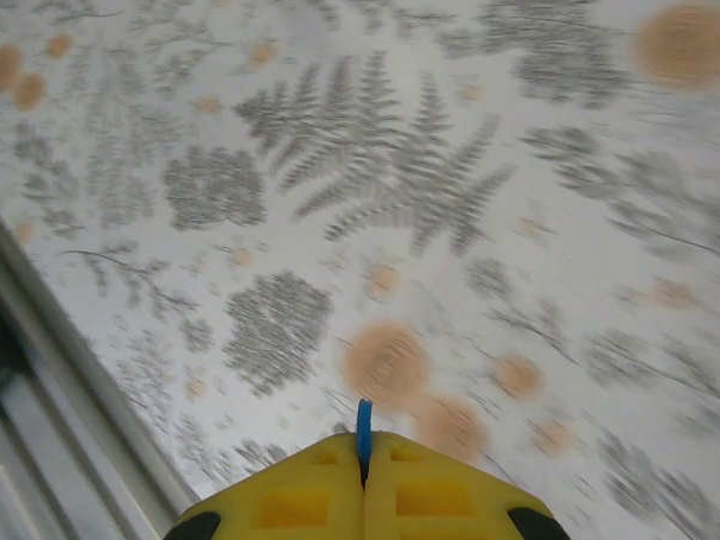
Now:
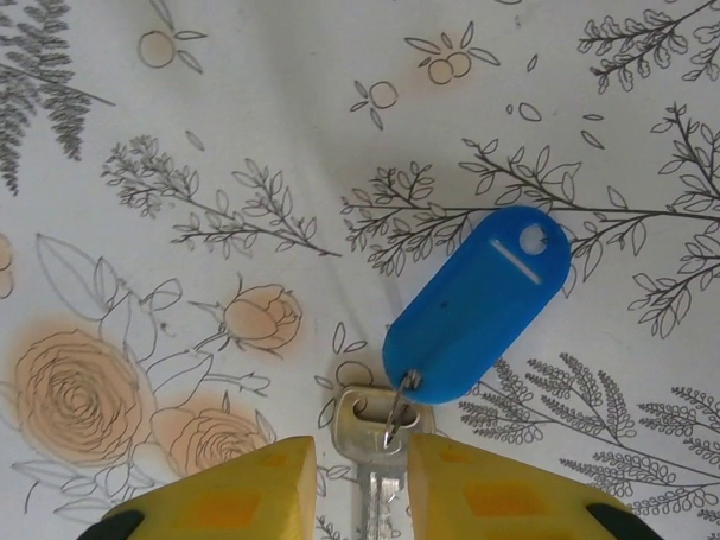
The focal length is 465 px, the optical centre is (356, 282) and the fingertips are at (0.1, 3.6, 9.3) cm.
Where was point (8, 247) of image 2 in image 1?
[397, 279]
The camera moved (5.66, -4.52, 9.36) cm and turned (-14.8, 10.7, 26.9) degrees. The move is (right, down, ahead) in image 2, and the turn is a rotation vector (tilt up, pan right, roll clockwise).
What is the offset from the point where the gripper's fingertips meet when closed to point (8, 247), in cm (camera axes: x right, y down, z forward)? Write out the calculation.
Match in image 1: (397, 279)
Lens distortion: small
Without the rotation = (397, 279) rotated by (14.8, -10.7, -26.9) degrees = (278, 161)
Disparity in x = 278 - 8 = 270 px
Pixels from centre = 278 - 356 = -78 px
Depth = (focal length × move right - pixels from centre × move ahead) / disparity = (465 × 5.66 - (-78) × 9.36) / 270 = (2631.9 - (-730.08)) / 270 = 3361.98 / 270 = 12.5 cm
Right of the camera = (x - centre x) × depth / focal length = (8 - 356) × 12.5 / 465 = -9.4 cm
Down from the camera = (y - centre y) × depth / focal length = (247 - 282) × 12.5 / 465 = -0.9 cm
Offset = (right, down, depth) - fingertips = (-9.4, -0.9, 12.5) - (0.1, 3.6, 9.3) = (-9.5, -4.5, 3.2) cm
Would the fingertips close on that exact spot? no
